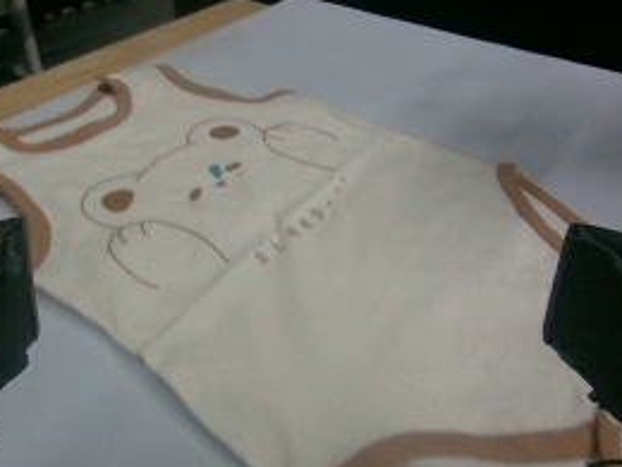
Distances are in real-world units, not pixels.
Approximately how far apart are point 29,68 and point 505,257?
1.952 m

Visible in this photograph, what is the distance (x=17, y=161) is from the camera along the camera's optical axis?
352 mm

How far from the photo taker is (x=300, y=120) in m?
0.426

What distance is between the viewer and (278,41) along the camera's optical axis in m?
0.555

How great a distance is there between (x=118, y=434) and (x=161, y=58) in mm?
402

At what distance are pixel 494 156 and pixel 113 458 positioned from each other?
13.10 inches

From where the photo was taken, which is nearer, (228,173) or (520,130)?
(228,173)

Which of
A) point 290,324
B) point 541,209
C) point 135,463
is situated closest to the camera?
point 135,463

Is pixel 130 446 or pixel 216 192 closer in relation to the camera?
pixel 130 446

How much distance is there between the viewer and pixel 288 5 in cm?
64.6

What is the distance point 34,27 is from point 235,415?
8.050ft

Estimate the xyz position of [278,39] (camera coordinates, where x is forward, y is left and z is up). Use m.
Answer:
(0.558, 0.036, 0.210)

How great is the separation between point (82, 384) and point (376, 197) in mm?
216

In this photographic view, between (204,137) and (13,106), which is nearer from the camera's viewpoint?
(204,137)

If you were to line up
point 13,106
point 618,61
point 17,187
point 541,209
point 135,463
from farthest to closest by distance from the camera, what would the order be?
1. point 618,61
2. point 13,106
3. point 541,209
4. point 17,187
5. point 135,463

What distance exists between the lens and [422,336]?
10.73 inches

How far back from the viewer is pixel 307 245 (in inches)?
12.37

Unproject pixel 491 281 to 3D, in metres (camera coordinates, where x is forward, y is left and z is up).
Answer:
(0.307, -0.100, -0.027)

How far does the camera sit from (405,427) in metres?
0.234

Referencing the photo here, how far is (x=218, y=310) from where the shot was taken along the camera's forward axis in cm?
27.0

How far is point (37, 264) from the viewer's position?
28.0cm

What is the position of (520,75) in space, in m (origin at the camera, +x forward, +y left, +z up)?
(0.527, -0.199, 0.153)

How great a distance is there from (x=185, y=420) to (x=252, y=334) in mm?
54
